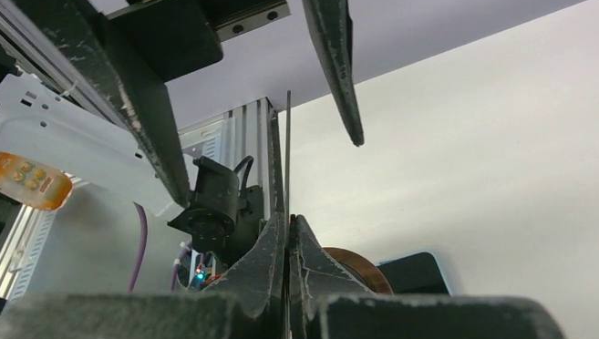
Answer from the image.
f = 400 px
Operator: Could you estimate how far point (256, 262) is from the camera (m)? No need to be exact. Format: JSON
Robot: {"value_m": 0.10}
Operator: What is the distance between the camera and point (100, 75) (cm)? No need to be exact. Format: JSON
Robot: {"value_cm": 16}
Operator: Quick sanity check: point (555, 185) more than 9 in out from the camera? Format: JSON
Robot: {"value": true}
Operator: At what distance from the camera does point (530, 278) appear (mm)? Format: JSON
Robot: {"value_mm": 387}
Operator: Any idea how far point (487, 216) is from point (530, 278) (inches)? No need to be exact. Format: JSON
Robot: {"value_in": 3}
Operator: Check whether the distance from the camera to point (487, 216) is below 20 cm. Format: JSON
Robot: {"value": false}
